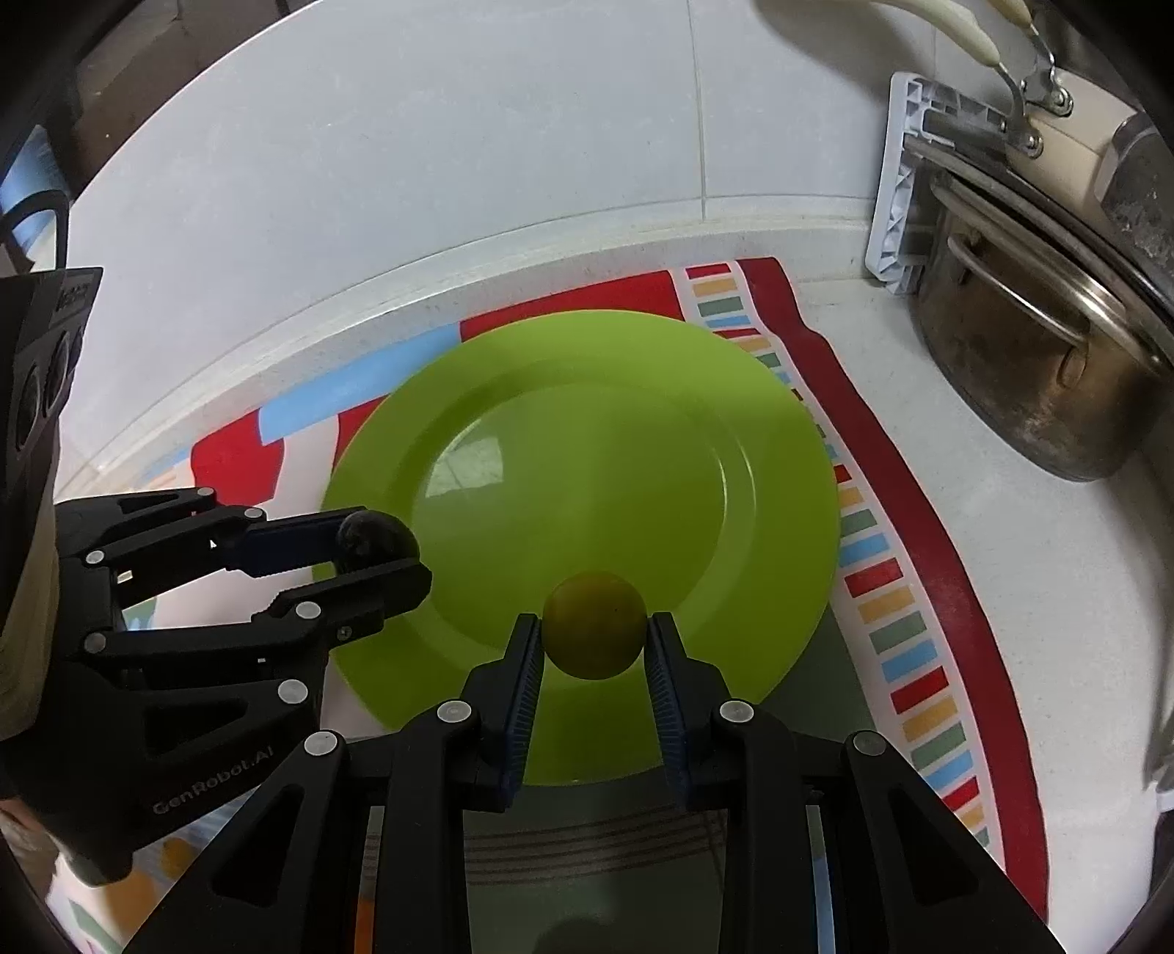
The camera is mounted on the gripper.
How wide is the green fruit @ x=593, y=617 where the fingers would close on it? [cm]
2.6
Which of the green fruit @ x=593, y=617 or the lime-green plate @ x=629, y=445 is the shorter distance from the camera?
green fruit
